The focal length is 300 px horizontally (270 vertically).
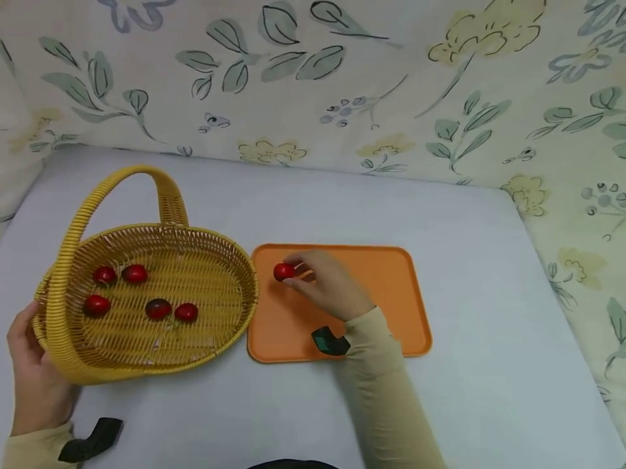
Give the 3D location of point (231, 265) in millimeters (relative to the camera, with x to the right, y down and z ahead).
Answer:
(-136, 58, 512)

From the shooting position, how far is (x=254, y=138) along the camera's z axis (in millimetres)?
563

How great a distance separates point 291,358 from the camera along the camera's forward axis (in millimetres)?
463

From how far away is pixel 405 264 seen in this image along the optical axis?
569 mm

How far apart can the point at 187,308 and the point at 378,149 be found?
1.542 ft

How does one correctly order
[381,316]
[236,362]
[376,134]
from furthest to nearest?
[376,134]
[236,362]
[381,316]

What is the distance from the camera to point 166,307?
452 mm

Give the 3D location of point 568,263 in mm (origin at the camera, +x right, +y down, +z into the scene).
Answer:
(487, 63, 579)

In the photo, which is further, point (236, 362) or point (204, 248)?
point (204, 248)

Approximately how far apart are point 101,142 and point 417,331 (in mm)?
699

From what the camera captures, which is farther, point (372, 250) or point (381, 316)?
point (372, 250)

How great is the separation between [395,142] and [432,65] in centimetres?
17.3

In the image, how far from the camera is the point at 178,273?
0.497 m

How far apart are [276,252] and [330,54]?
1.120 ft

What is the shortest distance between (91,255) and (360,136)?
0.490 m

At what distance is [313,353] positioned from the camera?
1.542 ft

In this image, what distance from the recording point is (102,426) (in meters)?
0.361

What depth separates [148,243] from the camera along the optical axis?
491 millimetres

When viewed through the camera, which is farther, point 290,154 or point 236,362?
point 290,154

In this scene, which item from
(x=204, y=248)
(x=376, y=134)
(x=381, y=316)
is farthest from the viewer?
(x=376, y=134)

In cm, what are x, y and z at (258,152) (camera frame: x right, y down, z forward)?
(-10.7, -18.1, 60.3)

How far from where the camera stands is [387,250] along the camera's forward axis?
1.912 ft

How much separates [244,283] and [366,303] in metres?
0.212
